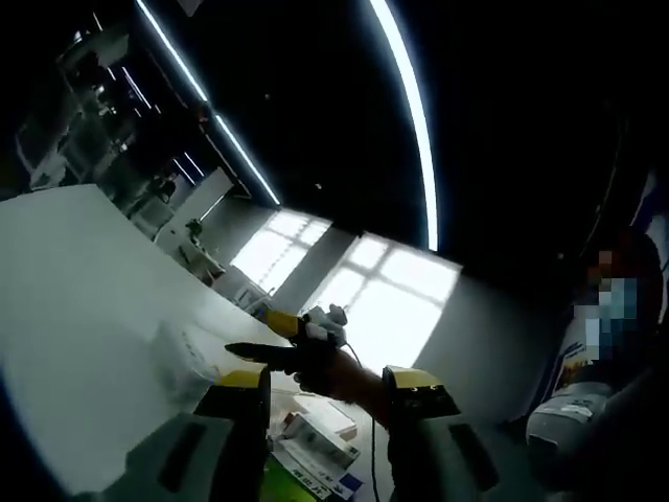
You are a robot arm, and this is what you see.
Q1. Who's closer to the camera, the spot at column 259, row 267 or the spot at column 375, row 340?
A1. the spot at column 375, row 340

Q2. Depth of the spot at column 446, row 213 from the viewer?
A2. 2.37 m.

Q3. How far back from the lens is the spot at column 411, row 185?
A3. 2.47 m or so.

Q4. Please determine whether the spot at column 225, row 259 is closer to the camera than the spot at column 312, row 407.
A4. No.

Q5. What distance is the spot at column 343, row 442 from the camera at?
A5. It's about 0.28 m away.

Q6. How distant is the spot at column 312, row 407 from the spot at column 411, row 185?
A6. roughly 2.61 m

Q7. Could you tell me how far apart the spot at column 375, row 340 and the spot at column 343, row 442 really are?
A7. Best guess: 2.44 m.

